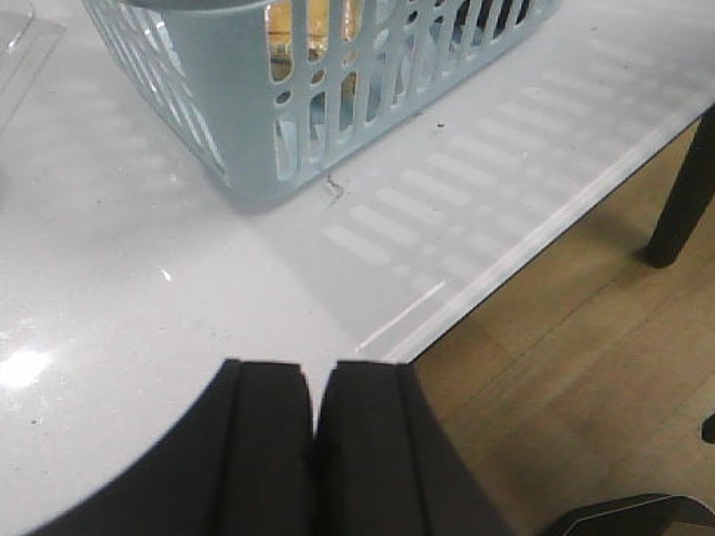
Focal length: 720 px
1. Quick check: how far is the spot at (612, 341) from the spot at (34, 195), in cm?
96.7 cm
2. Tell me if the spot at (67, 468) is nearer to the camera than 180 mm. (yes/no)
no
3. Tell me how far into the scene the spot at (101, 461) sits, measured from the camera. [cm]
33.4 cm
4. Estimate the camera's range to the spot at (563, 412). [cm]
110.7 cm
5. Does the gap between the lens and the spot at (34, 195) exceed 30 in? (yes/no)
no
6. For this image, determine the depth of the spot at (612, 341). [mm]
1164 mm
